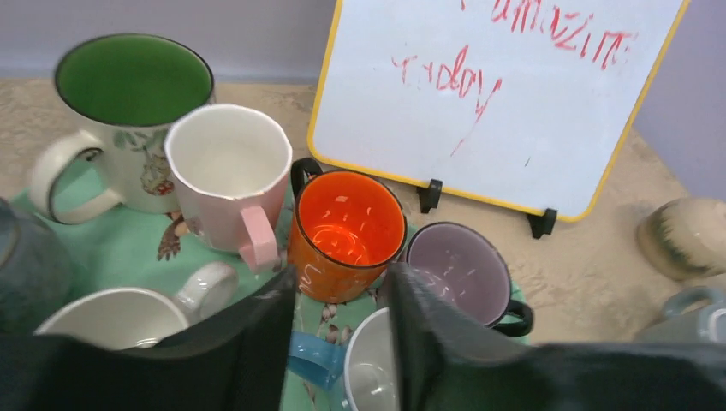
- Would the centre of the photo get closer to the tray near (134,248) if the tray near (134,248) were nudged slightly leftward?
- No.
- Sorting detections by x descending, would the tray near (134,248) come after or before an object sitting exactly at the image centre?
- After.
